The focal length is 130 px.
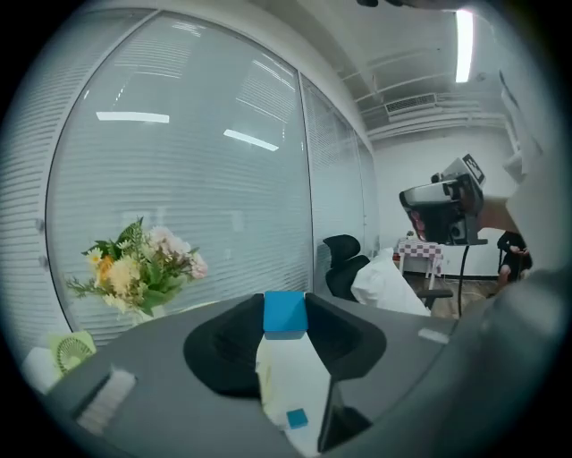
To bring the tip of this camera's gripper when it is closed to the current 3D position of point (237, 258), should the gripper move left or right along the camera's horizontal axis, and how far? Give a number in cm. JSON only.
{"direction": "left", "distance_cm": 19.2}

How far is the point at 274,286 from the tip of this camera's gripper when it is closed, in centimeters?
53.4

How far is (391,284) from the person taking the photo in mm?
601

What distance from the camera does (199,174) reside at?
1.242 feet

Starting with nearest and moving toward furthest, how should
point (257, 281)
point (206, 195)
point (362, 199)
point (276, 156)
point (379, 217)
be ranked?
point (206, 195) < point (257, 281) < point (276, 156) < point (362, 199) < point (379, 217)

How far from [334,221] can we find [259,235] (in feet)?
2.015

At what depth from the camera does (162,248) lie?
7.64 inches

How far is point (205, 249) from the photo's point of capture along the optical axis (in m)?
0.397

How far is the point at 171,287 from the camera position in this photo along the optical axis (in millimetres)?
189

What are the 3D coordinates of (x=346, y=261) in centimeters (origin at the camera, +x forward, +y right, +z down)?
(79.8, 37.4, 21.3)

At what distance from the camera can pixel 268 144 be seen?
0.560 m

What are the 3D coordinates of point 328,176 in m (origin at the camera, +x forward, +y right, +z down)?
(0.900, 0.294, -0.365)

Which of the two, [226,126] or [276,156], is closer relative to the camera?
[226,126]

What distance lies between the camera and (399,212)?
2.022 metres

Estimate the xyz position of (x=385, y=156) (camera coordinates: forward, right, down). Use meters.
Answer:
(2.132, 1.954, -1.429)

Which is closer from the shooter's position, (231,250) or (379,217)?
(231,250)

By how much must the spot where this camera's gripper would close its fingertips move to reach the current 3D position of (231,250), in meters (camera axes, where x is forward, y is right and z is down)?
(0.350, -0.209, 0.026)

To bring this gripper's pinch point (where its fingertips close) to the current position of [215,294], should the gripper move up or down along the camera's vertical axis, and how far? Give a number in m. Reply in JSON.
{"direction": "down", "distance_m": 0.181}

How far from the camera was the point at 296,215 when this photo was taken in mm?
683

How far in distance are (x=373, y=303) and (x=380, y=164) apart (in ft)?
8.891

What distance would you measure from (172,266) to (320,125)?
1.181 meters

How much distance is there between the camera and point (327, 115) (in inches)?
38.32

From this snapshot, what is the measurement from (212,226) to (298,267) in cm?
46.8

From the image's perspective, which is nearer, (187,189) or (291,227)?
(187,189)

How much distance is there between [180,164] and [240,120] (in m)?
0.315

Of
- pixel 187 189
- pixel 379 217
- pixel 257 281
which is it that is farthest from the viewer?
pixel 379 217

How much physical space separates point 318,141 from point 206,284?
1.031 m
